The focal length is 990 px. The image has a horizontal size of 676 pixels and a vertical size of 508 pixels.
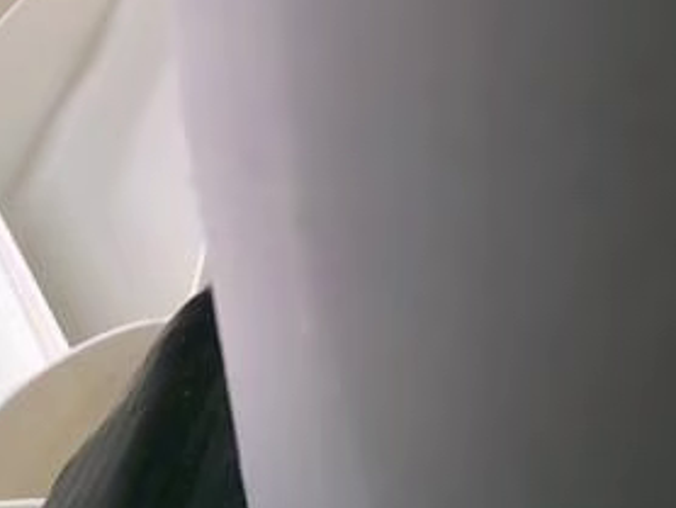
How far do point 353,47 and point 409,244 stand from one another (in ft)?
0.035

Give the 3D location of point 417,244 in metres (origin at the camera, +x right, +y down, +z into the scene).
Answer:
(0.004, -0.001, 0.052)

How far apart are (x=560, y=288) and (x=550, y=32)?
0.044 feet

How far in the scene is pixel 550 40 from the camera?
0.045m

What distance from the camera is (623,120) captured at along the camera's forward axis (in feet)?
0.150

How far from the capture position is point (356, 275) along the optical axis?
54 millimetres

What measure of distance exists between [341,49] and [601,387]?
22 mm

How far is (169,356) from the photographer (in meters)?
0.072

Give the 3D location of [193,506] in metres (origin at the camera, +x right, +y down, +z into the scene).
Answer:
(-0.009, 0.015, 0.061)

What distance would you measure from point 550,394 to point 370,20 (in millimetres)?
22

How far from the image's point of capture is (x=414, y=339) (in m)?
0.054

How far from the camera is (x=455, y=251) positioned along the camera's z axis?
5.1cm

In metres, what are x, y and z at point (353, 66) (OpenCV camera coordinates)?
(0.001, -0.010, 0.049)

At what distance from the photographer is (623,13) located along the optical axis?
0.043 meters

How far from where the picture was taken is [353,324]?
0.056m

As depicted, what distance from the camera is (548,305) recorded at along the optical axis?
0.051 m
